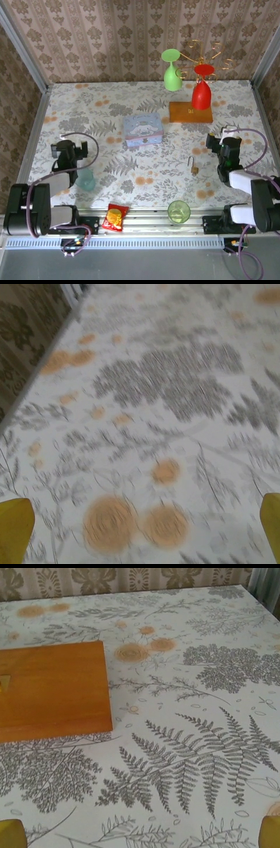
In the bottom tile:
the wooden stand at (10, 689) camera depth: 0.25 meters.
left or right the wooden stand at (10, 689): Left.
